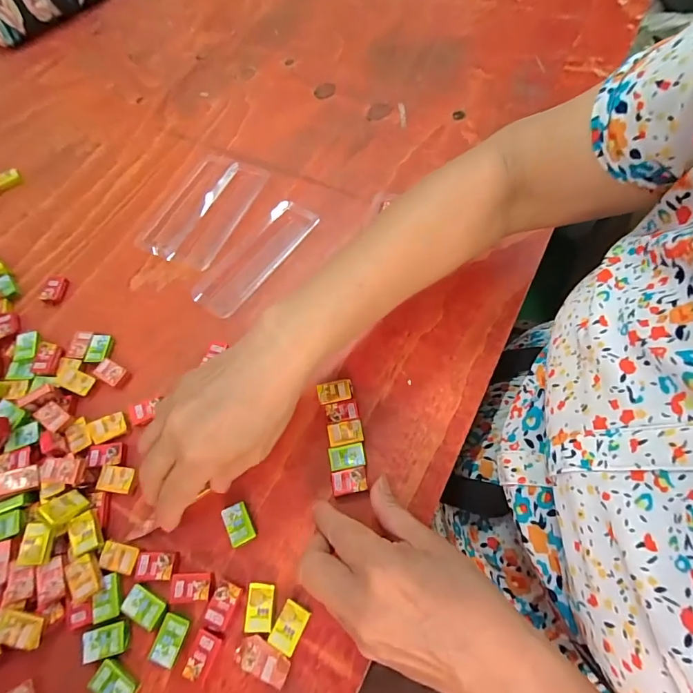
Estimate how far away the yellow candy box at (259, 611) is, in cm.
25.5
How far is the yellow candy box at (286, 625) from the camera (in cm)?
24.8
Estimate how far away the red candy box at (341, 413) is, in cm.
30.9
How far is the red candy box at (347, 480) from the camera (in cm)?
28.5
